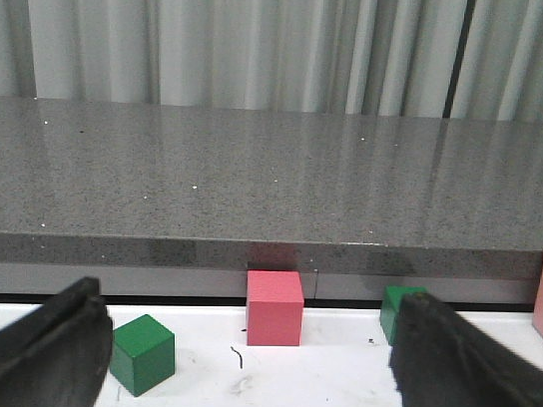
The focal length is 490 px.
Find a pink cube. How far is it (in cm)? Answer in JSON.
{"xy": [275, 294], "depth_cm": 53.1}
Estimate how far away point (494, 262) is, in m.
0.59
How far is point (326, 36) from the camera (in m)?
1.09
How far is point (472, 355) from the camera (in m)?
0.08
